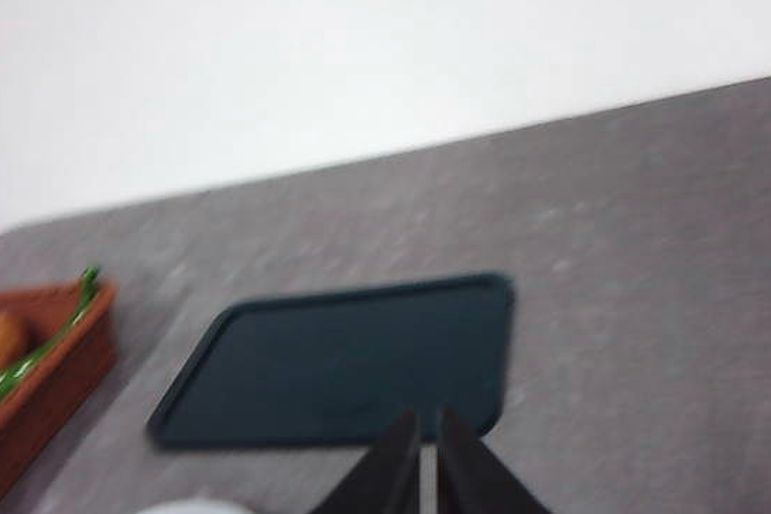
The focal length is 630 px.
The dark tray located at (336, 365) is on the left or the right of the end effector?
1: right
2: left
2
Compute the depth of the dark tray located at (336, 365) in camera coordinates.
1: 18.7 inches
2: 4.0 inches
3: 40.2 inches
4: 8.7 inches
1
